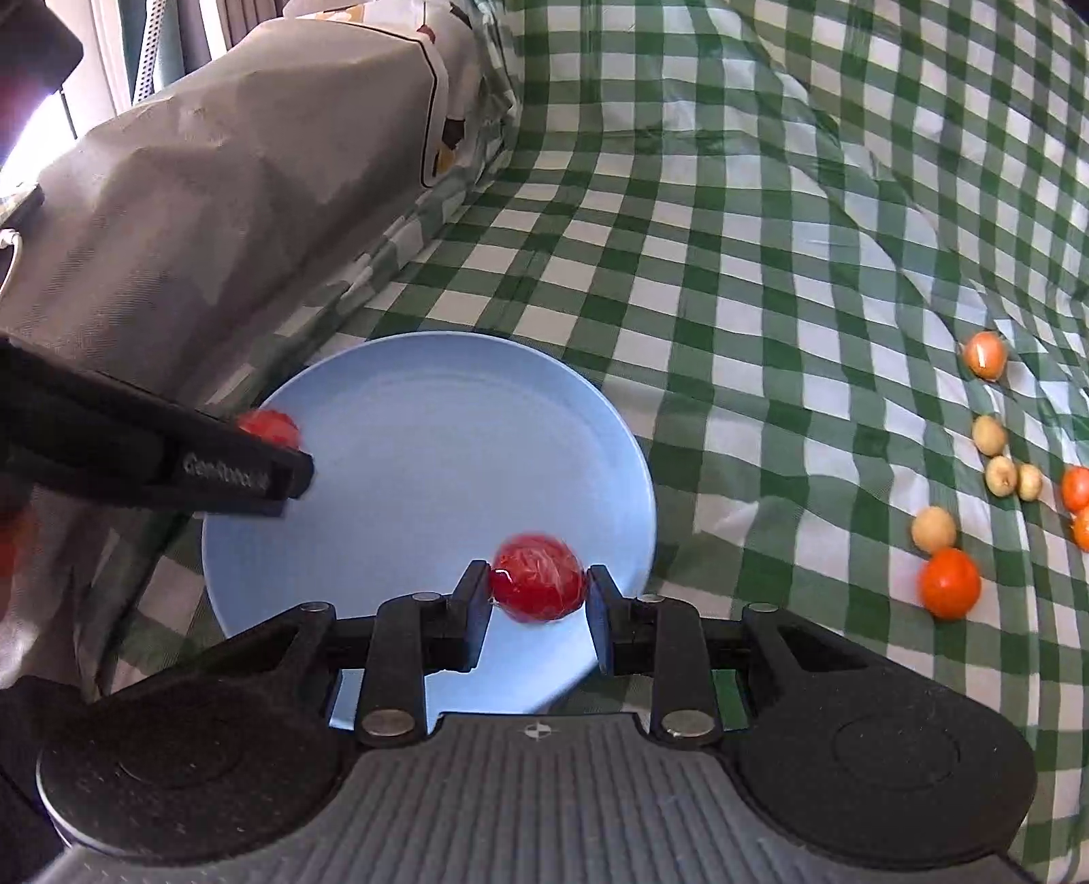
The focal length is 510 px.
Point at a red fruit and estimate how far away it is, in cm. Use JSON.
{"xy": [538, 581], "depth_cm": 12.8}
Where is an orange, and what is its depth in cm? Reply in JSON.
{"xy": [951, 584], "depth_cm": 18.8}
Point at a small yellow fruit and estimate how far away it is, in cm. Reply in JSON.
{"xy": [932, 529], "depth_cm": 21.2}
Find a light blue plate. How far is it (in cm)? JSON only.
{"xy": [448, 443], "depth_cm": 24.3}
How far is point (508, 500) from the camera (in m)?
0.226
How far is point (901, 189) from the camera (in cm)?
31.6
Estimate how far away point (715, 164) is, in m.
0.382
